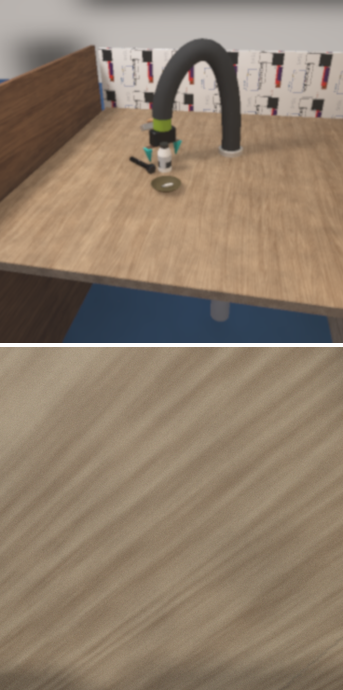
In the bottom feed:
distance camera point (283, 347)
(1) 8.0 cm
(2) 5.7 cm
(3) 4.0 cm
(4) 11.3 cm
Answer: 1
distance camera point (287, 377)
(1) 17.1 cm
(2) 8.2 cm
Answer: 2
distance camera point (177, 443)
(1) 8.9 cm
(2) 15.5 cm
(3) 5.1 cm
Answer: 1
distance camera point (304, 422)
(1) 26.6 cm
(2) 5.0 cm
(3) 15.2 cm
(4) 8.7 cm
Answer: 4
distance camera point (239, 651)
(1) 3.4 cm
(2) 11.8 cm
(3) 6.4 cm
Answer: 2
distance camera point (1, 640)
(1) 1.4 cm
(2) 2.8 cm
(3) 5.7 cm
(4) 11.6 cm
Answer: 4
